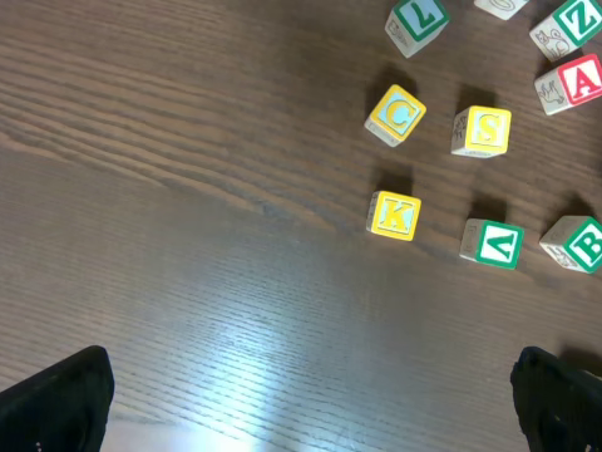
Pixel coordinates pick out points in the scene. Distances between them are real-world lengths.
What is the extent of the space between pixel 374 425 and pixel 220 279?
0.169m

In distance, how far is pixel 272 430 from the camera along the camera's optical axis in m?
0.324

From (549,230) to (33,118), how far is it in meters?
0.410

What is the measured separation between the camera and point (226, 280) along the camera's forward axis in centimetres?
32.0

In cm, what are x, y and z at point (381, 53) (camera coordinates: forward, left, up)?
(30.9, -6.2, 13.2)

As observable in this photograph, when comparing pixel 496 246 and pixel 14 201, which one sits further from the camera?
pixel 14 201

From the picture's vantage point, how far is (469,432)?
0.321 metres

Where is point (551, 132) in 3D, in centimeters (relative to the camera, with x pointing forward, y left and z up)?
(30.9, -19.4, 7.2)

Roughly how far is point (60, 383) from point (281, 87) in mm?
271

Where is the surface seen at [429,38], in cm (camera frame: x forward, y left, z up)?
(28.7, -9.1, 13.3)

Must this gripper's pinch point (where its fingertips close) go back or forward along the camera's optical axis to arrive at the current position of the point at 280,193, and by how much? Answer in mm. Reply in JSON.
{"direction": "forward", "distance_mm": 221}

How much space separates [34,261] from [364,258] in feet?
0.850

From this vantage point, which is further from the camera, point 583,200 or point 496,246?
point 583,200

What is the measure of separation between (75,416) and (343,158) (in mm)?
258

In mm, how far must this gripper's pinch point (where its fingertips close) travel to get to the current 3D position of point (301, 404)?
252

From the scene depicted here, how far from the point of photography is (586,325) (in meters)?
0.315

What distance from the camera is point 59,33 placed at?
0.314 metres

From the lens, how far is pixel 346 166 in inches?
12.35

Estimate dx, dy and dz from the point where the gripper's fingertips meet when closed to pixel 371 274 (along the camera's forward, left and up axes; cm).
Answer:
(22.2, -5.4, -0.4)

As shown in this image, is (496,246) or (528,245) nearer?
(496,246)

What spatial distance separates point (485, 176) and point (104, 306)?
1.034 feet

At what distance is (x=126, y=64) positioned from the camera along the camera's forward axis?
0.314m

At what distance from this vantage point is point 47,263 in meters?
0.322

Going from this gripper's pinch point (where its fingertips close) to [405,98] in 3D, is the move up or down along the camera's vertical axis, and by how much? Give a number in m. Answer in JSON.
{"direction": "up", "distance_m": 0.122}

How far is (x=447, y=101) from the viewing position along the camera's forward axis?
0.310 meters
